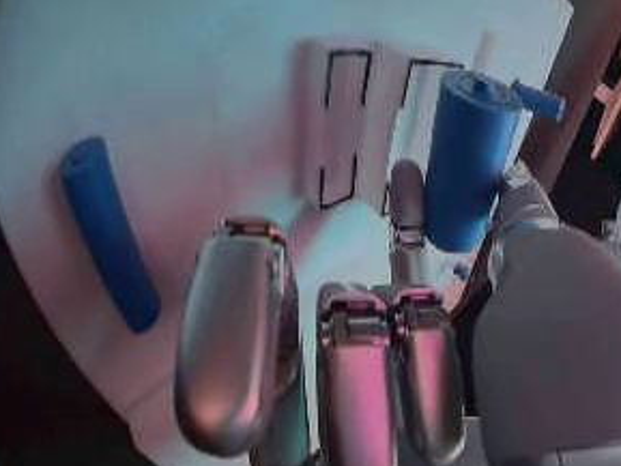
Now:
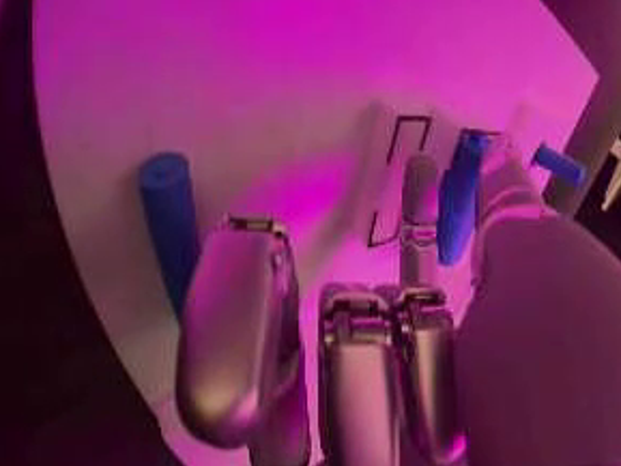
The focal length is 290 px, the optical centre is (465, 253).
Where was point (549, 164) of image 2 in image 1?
[526, 100]
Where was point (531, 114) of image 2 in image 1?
[499, 44]
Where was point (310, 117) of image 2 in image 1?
[234, 70]
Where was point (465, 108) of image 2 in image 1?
[418, 41]
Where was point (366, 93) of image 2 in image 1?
[296, 35]
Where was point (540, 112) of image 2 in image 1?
[510, 46]
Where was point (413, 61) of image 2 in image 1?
out of view
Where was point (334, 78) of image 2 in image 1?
[256, 23]
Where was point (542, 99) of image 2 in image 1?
[511, 32]
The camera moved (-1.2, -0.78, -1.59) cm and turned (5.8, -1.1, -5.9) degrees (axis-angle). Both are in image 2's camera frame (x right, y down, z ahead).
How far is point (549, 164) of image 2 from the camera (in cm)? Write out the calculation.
Match in image 1: (526, 100)
Lens distortion: too large to triangulate
Depth ≈ 24.0 cm
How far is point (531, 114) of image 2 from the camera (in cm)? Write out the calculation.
Match in image 1: (499, 44)
Lens distortion: too large to triangulate
Depth ≈ 21.5 cm
